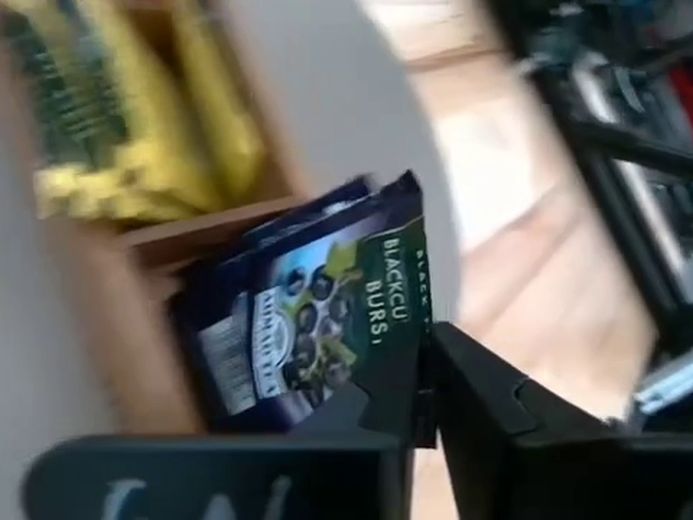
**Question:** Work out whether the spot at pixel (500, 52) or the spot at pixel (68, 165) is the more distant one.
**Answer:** The spot at pixel (500, 52)

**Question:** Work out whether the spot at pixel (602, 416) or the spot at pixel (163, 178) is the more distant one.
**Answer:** The spot at pixel (602, 416)

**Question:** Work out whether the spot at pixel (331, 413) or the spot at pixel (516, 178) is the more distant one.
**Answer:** The spot at pixel (516, 178)

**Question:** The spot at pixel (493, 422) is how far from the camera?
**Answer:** ~62mm

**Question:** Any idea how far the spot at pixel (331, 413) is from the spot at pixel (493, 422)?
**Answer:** ~22mm

